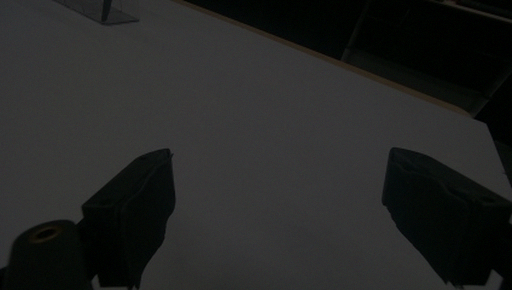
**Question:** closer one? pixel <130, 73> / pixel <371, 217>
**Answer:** pixel <371, 217>

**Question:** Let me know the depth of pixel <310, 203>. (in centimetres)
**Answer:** 18.6

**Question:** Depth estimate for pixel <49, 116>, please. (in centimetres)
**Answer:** 19.8

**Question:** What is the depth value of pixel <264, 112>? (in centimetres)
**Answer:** 26.8

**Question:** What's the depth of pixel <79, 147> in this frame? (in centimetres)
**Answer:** 18.0

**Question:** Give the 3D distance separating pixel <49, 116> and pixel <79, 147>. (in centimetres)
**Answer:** 4.6

